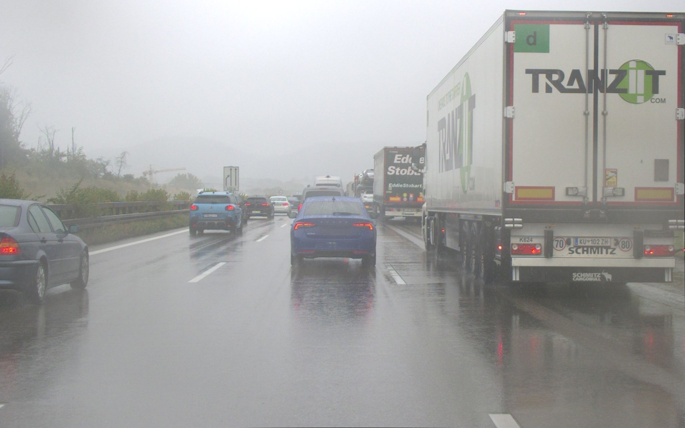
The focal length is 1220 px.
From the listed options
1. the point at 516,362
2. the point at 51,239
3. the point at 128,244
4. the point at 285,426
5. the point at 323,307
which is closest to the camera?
the point at 285,426

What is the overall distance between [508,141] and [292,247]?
8068 mm

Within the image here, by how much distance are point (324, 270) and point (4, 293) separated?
9660 mm

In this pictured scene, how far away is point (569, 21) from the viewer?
16.9 m

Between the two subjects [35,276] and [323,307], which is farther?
[323,307]

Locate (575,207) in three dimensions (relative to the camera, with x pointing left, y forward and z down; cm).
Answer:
(-326, 1694, -3)

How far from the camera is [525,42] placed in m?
16.9

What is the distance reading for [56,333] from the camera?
15.5 meters

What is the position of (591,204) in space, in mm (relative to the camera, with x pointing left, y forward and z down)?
(-3471, 16905, -71)

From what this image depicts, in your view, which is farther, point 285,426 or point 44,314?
point 44,314

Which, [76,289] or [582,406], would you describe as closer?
[76,289]

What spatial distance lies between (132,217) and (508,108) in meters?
24.4

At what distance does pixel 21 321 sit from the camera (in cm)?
1515

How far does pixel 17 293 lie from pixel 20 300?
5.1 inches

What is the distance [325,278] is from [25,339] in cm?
960

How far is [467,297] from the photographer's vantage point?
17.0 m

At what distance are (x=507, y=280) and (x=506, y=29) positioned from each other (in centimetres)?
384

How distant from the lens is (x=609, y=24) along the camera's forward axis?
1684cm

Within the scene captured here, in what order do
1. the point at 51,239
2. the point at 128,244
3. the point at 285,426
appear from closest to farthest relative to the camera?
the point at 285,426 → the point at 51,239 → the point at 128,244

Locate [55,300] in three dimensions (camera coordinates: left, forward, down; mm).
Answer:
(3578, 15374, 1132)

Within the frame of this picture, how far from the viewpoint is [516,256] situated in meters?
17.0

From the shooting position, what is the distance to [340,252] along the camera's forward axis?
24.2m

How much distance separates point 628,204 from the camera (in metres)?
17.0
